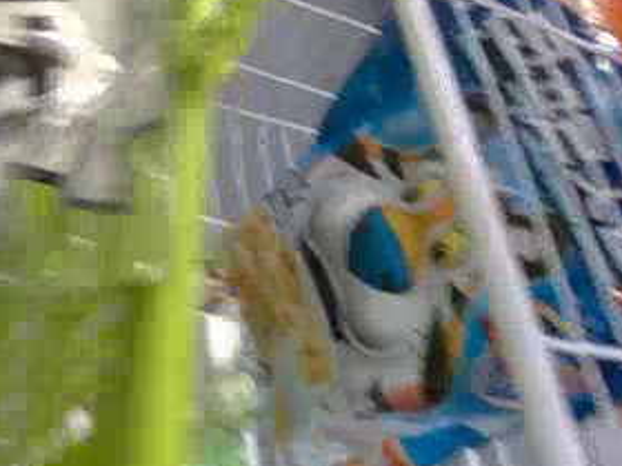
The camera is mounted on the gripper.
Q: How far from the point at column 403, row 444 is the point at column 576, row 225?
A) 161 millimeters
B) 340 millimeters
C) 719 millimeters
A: A) 161 millimeters
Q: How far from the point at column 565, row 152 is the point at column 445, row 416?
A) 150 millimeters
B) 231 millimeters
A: A) 150 millimeters
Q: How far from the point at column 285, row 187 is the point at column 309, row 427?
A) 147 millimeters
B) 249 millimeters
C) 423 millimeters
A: A) 147 millimeters
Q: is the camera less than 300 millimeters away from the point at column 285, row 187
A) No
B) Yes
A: A) No
